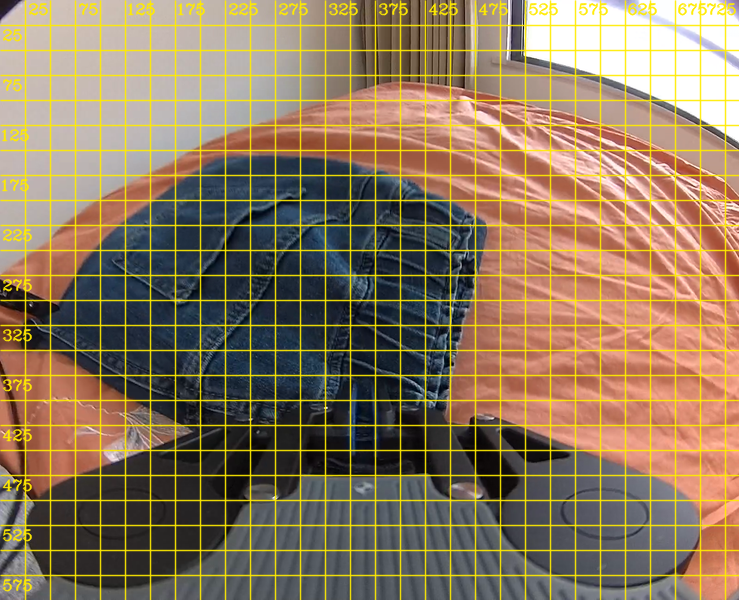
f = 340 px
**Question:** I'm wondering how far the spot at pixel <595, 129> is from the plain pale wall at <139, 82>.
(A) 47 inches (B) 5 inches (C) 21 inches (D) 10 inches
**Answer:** (A)

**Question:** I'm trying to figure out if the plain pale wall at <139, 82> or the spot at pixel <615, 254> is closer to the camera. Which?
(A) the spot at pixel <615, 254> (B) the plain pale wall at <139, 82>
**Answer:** (A)

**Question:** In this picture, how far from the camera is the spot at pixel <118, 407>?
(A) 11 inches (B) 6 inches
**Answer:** (B)

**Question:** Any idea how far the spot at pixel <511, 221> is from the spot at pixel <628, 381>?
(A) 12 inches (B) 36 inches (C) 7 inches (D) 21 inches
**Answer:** (C)

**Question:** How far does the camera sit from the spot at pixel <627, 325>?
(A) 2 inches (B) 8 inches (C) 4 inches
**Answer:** (B)

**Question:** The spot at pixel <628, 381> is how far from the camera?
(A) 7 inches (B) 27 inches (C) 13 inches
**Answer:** (A)

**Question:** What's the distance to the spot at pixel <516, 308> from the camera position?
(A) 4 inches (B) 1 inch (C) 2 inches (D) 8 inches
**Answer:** (D)

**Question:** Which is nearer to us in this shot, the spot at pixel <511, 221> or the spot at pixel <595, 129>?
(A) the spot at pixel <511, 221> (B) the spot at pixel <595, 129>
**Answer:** (A)

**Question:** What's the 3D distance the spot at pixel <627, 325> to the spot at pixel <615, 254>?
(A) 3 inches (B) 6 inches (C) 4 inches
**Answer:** (C)

